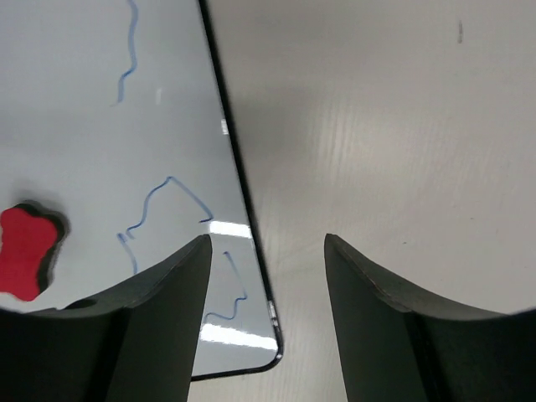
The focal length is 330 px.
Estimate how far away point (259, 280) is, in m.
0.251
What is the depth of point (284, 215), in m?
0.236
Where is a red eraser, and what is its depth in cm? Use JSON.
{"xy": [32, 232], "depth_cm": 22.1}
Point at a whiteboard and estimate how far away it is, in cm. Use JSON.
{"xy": [115, 138], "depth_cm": 22.1}
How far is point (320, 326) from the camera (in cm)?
26.3
